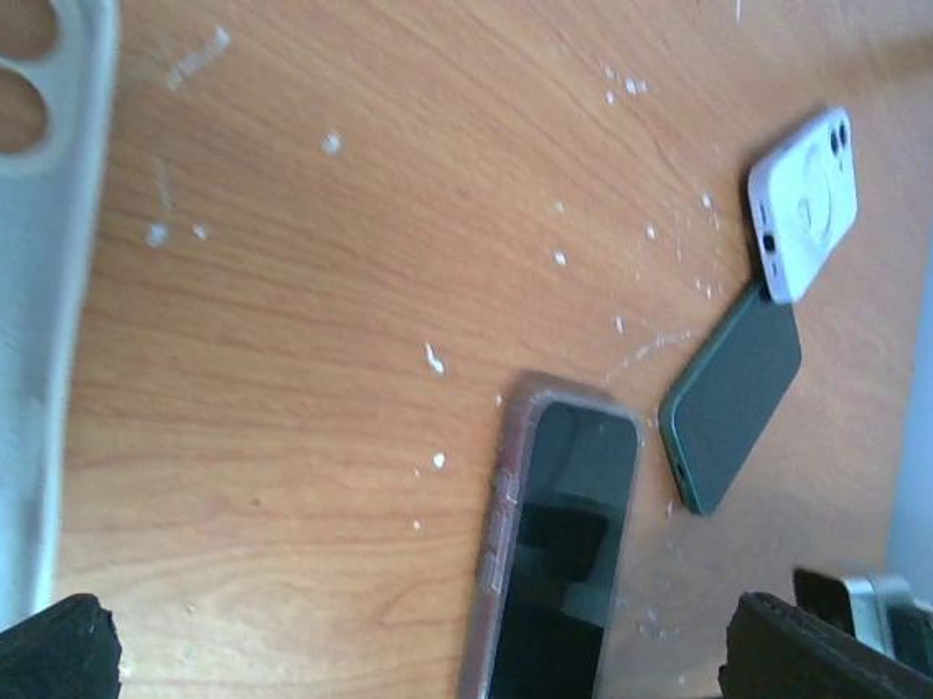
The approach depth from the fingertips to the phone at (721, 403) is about 8.7 in.
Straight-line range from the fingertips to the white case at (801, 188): 14.3 in.
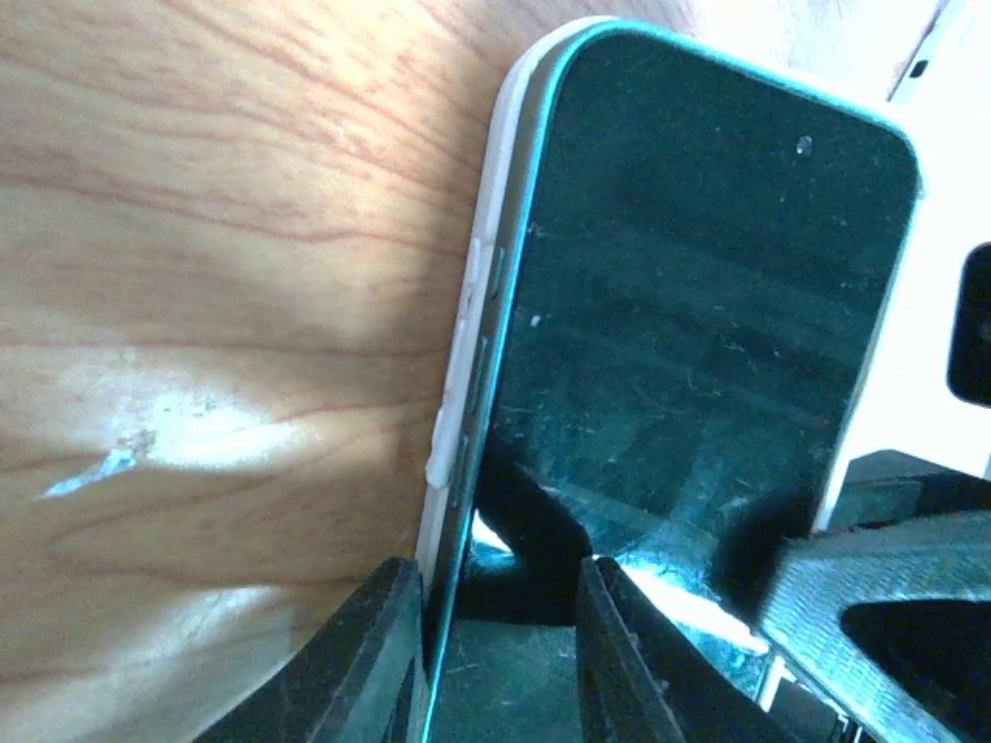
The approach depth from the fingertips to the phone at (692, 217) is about 0.9 in.
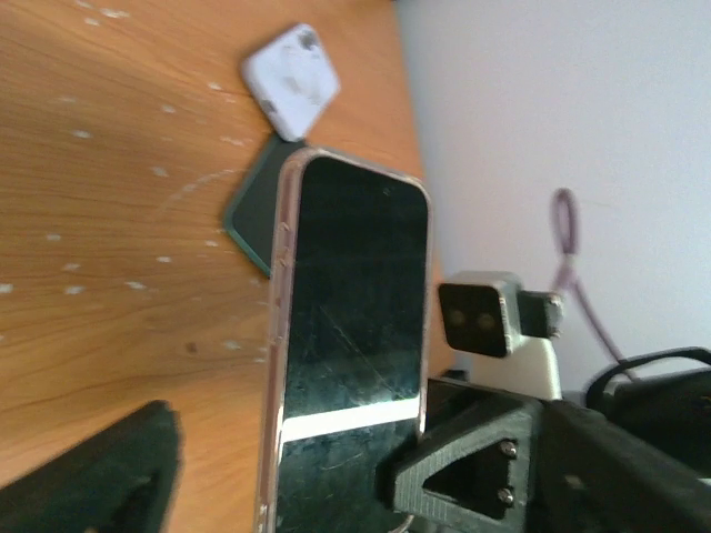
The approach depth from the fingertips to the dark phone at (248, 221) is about 9.3 in.
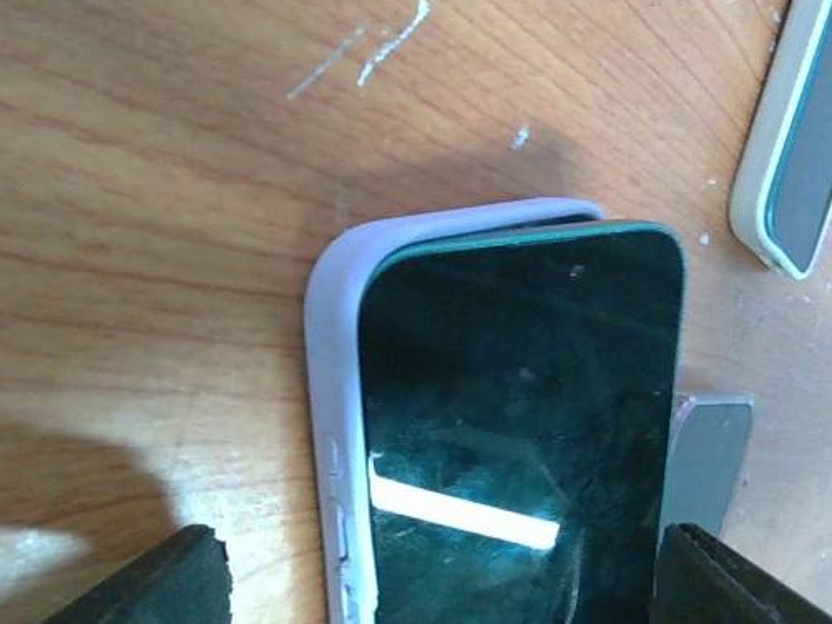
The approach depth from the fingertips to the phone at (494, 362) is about 1.0 in.
